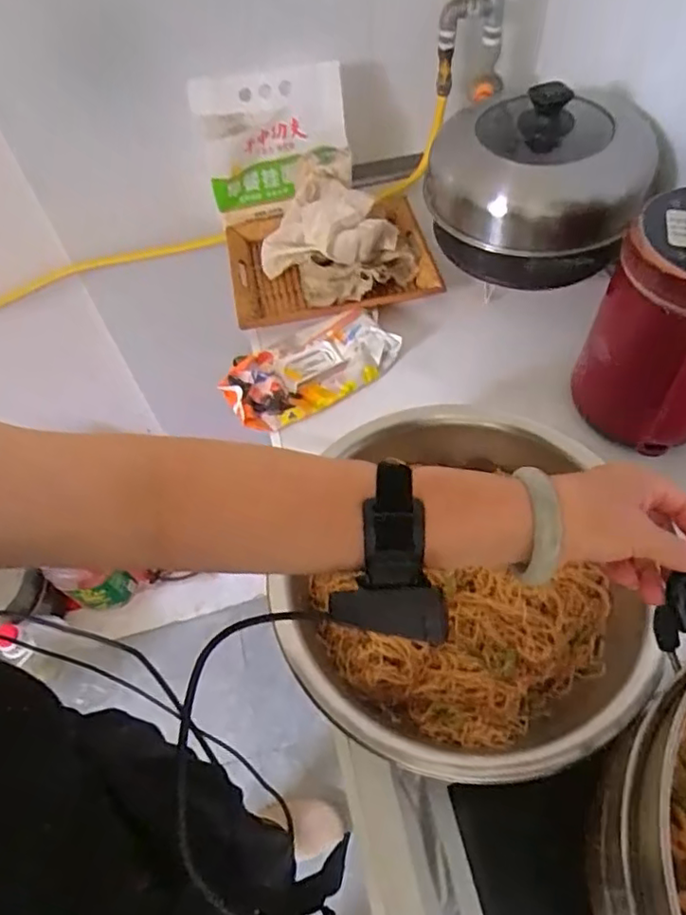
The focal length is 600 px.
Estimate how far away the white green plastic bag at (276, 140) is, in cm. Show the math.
Edge pixels: (204, 153), (346, 133)
Real size ≈ 24.2 cm
Apparent size = √((346 - 204)² + (153 - 133)²) = 143 px
Distance from the camera = focal length · real size / apparent size = 600 · 24.2 / 143 = 101.5 cm
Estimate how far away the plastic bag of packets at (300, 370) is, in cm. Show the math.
Edge pixels: (232, 411), (400, 336)
Real size ≈ 26.9 cm
Apparent size = √((400 - 232)² + (411 - 336)²) = 184 px
Distance from the camera = focal length · real size / apparent size = 600 · 26.9 / 184 = 87.7 cm
